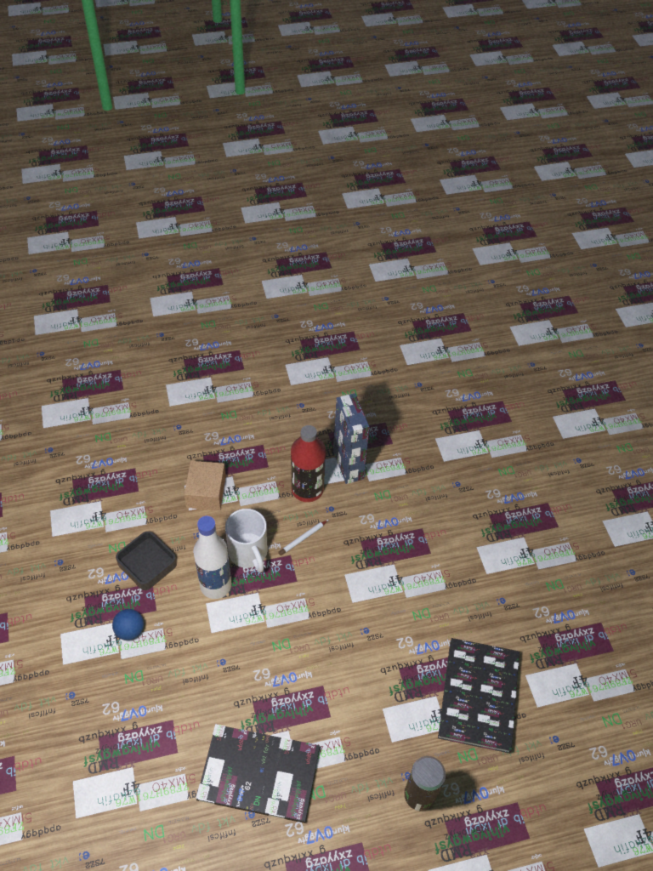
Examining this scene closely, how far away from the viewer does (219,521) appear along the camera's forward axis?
1.84 m

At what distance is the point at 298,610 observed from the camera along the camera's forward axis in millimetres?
1736

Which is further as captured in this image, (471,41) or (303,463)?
(471,41)

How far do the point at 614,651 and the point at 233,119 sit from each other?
1.75 meters

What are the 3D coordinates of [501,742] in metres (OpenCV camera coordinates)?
(0.300, 0.527, 1.589)

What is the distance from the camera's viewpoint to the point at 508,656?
5.513ft

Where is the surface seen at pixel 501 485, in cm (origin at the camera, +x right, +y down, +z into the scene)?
(36.1, 10.3, 191.1)

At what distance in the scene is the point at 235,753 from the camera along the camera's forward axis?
156.7 centimetres

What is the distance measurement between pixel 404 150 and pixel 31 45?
1190 millimetres

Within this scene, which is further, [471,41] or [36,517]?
[471,41]

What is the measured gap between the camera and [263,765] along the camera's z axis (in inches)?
61.26

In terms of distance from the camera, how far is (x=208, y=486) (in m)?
1.83

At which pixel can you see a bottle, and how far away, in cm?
(212,560), 162.8 cm

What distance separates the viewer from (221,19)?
287.9 centimetres

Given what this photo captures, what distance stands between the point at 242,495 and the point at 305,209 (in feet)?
2.87

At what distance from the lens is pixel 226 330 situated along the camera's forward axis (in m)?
2.14

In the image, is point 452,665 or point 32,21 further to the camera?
point 32,21

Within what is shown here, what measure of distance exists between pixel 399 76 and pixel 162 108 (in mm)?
702
